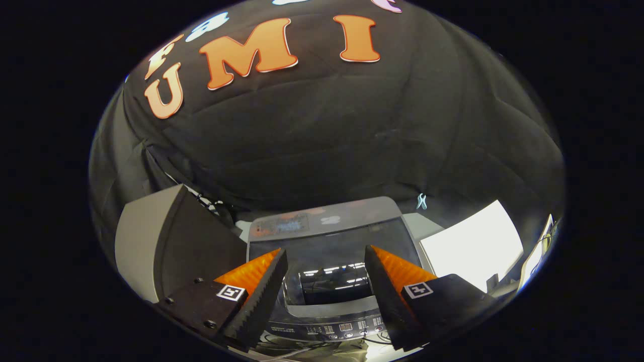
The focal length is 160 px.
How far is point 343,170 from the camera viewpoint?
81.9 cm

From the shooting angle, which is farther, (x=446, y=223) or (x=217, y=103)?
(x=446, y=223)

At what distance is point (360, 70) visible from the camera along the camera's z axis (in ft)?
1.543

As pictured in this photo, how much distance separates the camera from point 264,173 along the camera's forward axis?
0.782 metres

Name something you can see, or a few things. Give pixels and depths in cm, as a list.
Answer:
- washing machine (327, 236): 34.1 cm

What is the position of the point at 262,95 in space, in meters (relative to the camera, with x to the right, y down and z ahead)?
(-0.246, -0.388, 0.495)

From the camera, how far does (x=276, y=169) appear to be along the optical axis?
77.2cm

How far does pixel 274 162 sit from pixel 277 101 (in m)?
0.331

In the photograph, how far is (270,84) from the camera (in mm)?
469

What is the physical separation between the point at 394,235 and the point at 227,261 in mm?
396

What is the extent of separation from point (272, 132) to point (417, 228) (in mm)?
1185

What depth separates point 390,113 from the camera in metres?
0.624

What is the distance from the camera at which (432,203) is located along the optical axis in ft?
3.360

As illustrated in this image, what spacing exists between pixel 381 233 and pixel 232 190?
2.903ft

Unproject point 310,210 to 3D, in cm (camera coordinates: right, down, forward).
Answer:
(-4.1, 7.8, 40.3)

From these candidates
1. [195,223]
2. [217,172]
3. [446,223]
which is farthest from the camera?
[446,223]

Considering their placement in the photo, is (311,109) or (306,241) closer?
(306,241)

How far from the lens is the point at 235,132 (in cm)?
59.3
